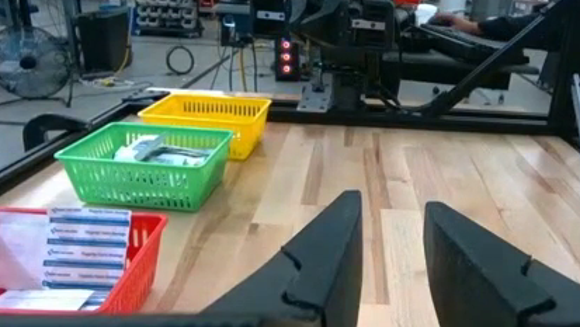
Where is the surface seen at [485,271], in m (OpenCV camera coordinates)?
(0.030, 0.017, 0.068)

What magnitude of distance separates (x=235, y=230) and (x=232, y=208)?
0.092ft

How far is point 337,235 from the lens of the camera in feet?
0.276

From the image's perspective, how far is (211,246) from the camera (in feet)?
1.086

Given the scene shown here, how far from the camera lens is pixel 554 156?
17.46 inches

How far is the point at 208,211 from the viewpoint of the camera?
0.370 metres

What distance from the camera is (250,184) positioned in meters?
0.404

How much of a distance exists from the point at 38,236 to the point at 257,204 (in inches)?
5.83

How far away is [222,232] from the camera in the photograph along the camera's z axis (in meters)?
0.345

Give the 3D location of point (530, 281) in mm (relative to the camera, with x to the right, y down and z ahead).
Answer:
(35, 17, 64)

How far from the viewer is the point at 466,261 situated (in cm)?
7.5

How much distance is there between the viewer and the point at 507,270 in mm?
68

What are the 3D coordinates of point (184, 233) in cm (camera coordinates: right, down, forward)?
(-7.5, 5.0, 34.6)

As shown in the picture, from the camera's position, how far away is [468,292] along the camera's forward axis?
75mm

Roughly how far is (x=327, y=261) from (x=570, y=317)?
35 millimetres
